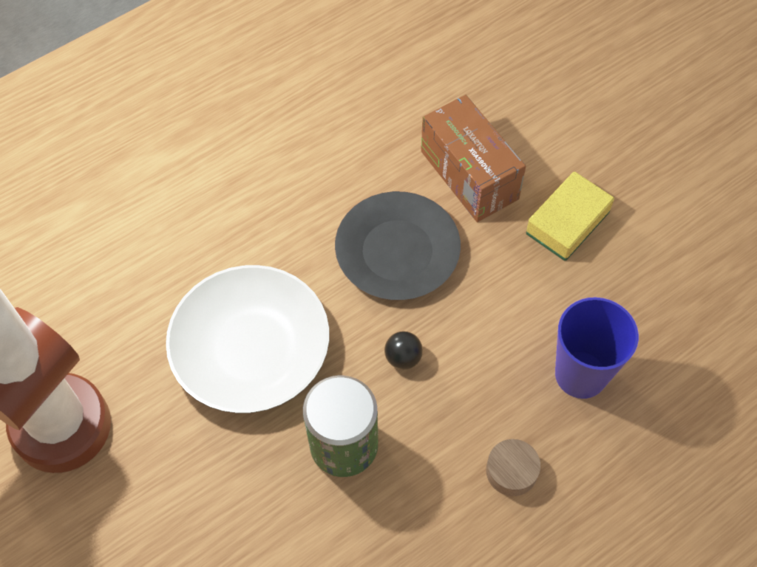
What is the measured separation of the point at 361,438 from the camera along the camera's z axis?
1.02m

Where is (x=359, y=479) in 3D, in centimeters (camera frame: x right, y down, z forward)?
(-2.0, 20.9, 111.1)

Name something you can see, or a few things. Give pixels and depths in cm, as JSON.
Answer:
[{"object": "cylinder", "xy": [513, 467], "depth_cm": 109.1}, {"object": "bowl", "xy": [248, 339], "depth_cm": 118.5}]

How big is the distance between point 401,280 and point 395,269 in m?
0.02

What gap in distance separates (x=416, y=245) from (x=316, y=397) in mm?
280

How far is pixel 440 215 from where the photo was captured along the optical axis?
49.10 inches

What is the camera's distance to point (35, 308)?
1211 millimetres

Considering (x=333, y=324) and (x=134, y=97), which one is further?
(x=134, y=97)

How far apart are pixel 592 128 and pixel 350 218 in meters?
0.34

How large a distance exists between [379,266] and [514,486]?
0.31 meters

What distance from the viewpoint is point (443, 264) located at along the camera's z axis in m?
1.22

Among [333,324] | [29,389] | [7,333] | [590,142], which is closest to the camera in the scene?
[7,333]

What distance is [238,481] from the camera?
1111 millimetres

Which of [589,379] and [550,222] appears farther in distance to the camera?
[550,222]

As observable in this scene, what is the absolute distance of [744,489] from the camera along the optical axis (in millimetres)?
1103

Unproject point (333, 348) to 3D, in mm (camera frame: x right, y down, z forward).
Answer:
(-51, 73, 1184)

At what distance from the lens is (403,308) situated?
1.21 meters

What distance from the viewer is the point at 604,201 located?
4.050 feet
